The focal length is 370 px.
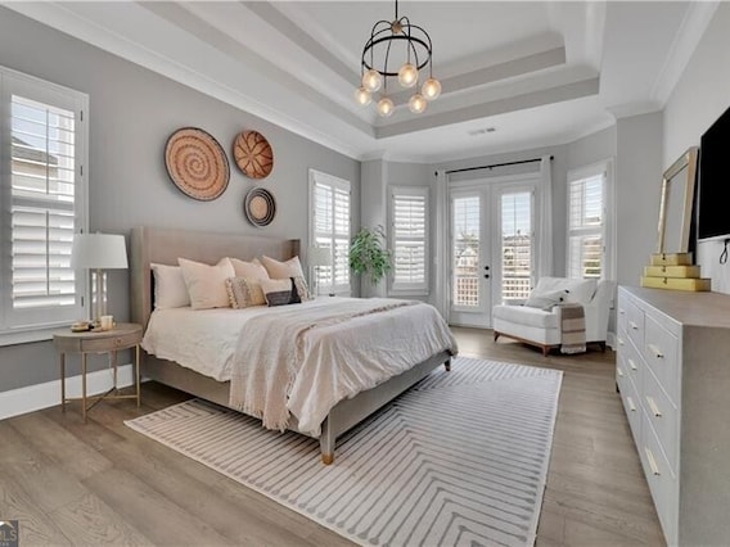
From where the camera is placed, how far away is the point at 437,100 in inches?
194

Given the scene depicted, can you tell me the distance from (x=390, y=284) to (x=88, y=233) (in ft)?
14.8

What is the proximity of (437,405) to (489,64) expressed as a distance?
377 centimetres

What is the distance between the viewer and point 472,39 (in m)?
3.83

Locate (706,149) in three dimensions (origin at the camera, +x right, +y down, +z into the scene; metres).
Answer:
(2.19, -0.80, 2.49)

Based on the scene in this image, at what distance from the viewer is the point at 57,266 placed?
8.86 ft

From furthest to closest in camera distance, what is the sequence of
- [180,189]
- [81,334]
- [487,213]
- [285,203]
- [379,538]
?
[487,213] > [285,203] > [180,189] > [81,334] > [379,538]

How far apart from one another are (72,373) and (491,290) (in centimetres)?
557

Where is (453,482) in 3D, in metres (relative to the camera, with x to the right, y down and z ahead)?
(0.45, 1.08, 1.94)

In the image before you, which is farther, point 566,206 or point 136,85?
point 566,206

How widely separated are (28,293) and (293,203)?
3058mm

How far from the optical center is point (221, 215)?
4044mm

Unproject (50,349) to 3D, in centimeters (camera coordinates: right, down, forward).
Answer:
(-240, 58, 273)

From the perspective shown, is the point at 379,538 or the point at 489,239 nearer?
the point at 379,538

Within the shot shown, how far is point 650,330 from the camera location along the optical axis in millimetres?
1771

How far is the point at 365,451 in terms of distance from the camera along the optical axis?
7.33 feet

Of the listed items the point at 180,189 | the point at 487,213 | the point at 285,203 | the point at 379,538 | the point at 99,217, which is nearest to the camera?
the point at 379,538

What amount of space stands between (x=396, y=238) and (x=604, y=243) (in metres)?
3.00

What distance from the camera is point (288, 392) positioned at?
7.31 ft

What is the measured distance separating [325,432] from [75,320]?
224 cm

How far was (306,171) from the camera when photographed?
5.24m

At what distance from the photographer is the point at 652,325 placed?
5.73 feet
